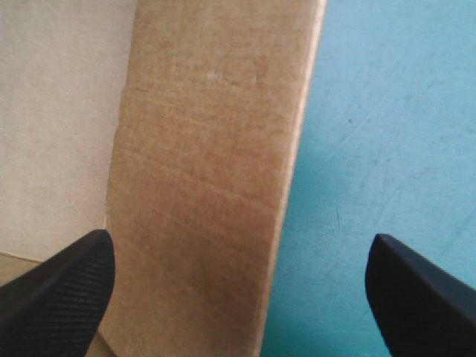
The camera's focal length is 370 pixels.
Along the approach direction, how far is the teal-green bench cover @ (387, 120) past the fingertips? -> About 3.9 inches along the axis.
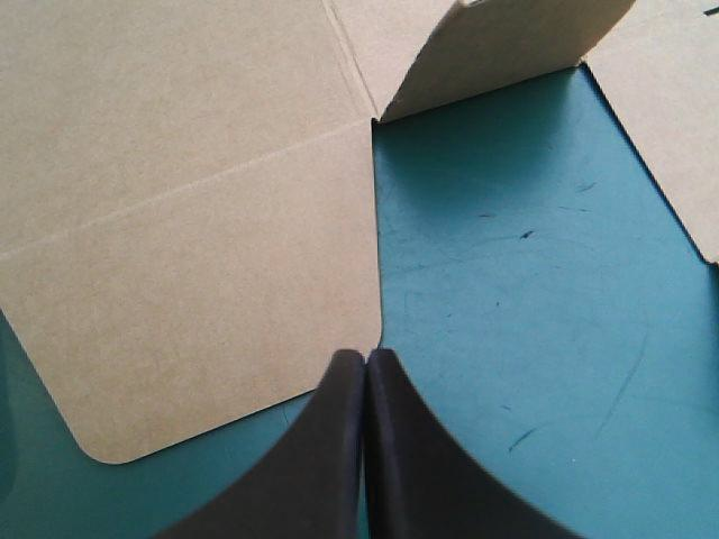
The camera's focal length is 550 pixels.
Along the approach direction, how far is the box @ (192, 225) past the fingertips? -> About 4.6 inches along the axis.
